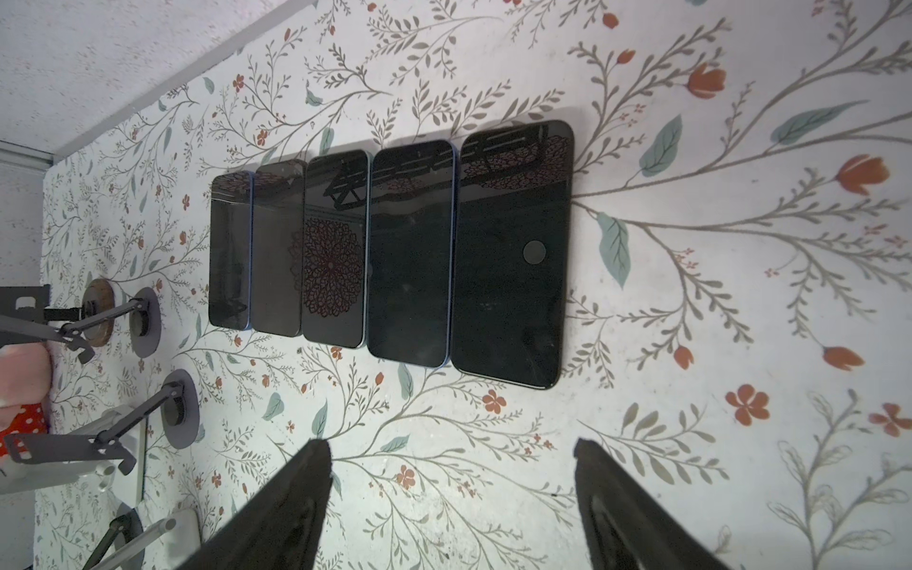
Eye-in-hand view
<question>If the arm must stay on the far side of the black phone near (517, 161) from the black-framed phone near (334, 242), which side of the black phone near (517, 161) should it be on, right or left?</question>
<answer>Right.</answer>
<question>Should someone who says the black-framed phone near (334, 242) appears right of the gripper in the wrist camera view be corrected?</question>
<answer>Yes.</answer>
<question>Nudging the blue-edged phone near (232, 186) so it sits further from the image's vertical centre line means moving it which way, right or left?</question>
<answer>Left.</answer>
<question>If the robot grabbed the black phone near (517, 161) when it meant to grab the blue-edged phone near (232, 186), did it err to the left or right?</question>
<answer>Right.</answer>
